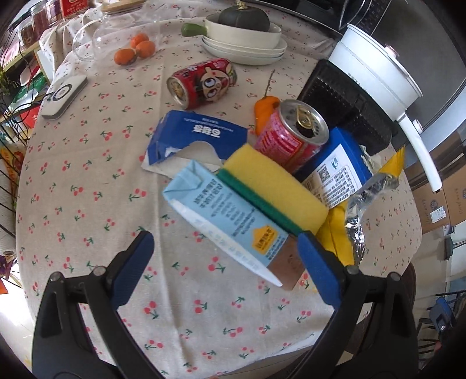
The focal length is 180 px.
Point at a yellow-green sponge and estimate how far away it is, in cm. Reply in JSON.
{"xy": [251, 167], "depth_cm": 11.6}
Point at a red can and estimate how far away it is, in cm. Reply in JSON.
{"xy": [295, 133], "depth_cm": 11.8}
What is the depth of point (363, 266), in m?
0.159
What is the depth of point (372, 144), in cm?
13.3
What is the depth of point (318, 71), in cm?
13.1
